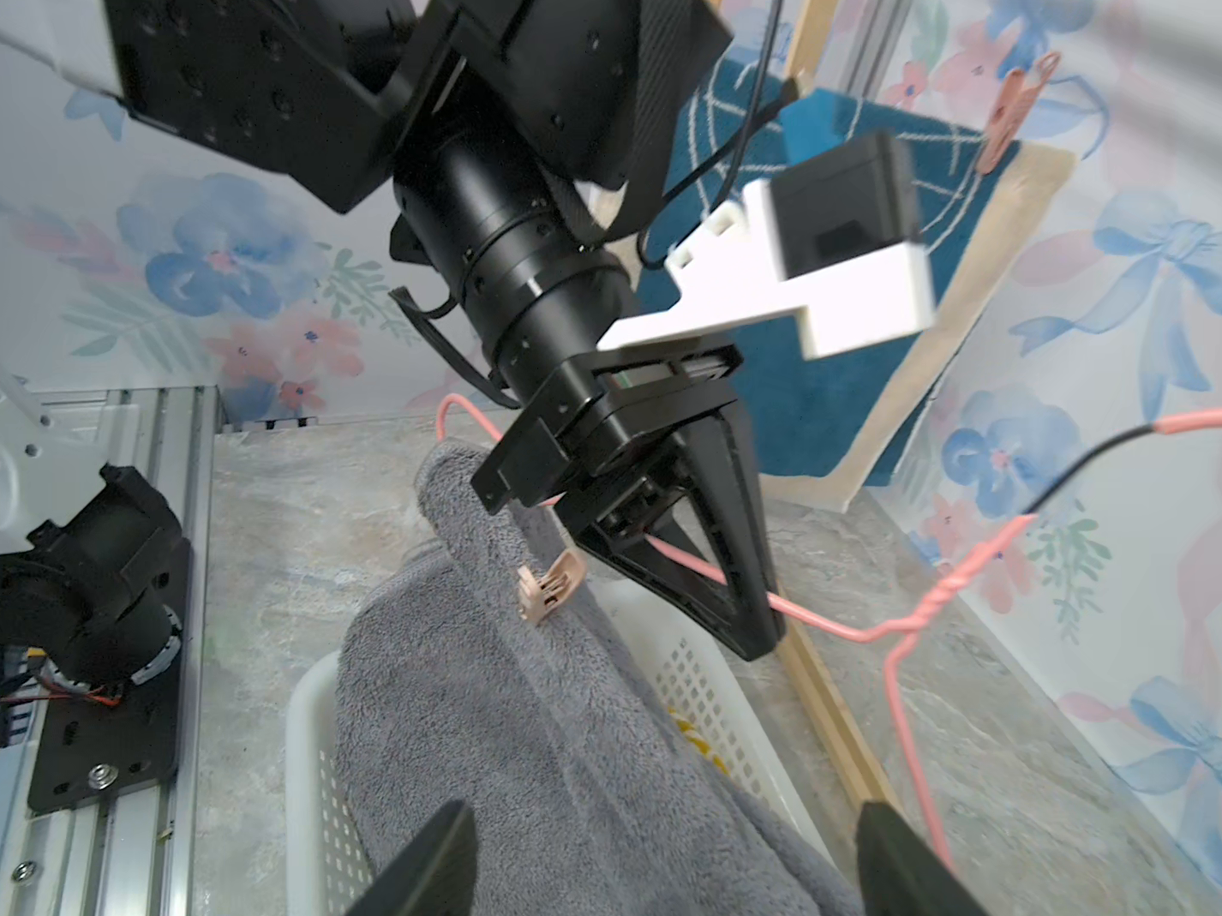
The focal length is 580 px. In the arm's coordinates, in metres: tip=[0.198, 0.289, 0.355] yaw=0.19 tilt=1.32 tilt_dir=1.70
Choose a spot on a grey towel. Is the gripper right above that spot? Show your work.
Grey towel: pixel (655, 901)
Going straight down, the gripper lands: below the image
Gap right in the image ≈ 0.039 m
Gap up in the image ≈ 0.048 m
Image right, in the arm's axes = (cos(yaw), sin(yaw)) = (cos(0.19), sin(0.19)) = (0.982, 0.189)
Image up, in the arm's axes = (-sin(yaw), cos(yaw)) = (-0.189, 0.982)
Move = gap right * image right + gap up * image up = 0.039 * (0.982, 0.189) + 0.048 * (-0.189, 0.982) = (0.029, 0.055) m
Goal = tip + move = (0.198, 0.289) + (0.029, 0.055) = (0.227, 0.344) m
Distance to move = sqrt(0.029^2 + 0.055^2) = 0.062 m
Lined up (within 0.02 m)? 0.062 >= 0.02, so no
